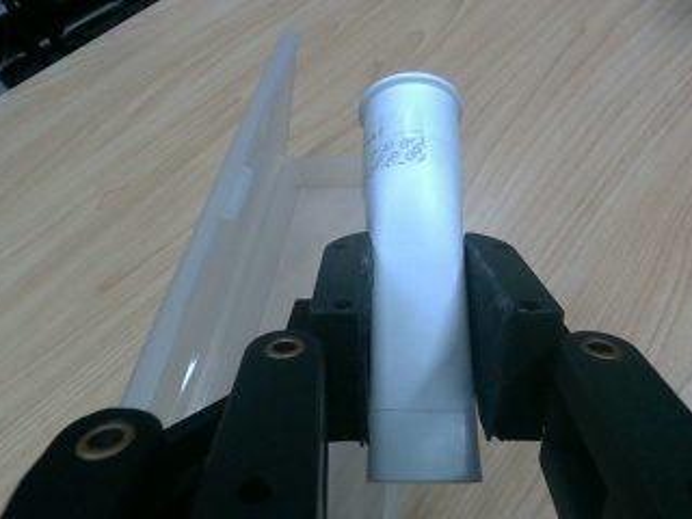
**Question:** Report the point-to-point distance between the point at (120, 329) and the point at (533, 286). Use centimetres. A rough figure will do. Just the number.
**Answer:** 20

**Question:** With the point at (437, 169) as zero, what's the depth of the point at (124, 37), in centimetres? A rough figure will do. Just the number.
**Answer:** 31

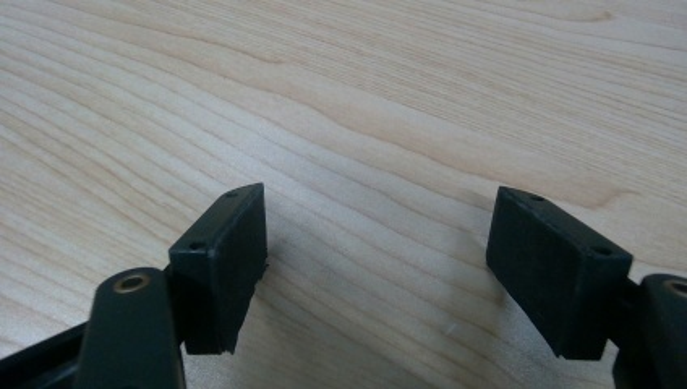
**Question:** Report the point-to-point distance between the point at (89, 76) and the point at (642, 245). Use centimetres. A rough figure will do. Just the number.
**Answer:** 21

